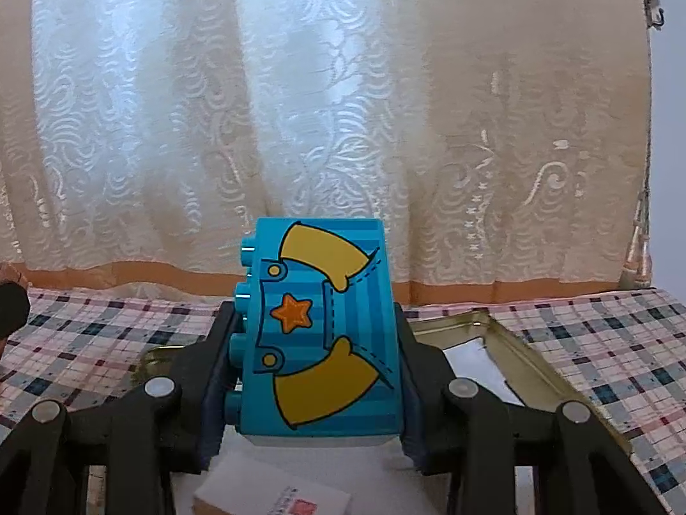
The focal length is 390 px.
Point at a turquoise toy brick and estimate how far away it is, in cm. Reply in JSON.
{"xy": [315, 354], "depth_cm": 9.1}
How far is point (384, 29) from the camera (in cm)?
33.7
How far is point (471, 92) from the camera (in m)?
0.354
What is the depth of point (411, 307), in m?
0.424
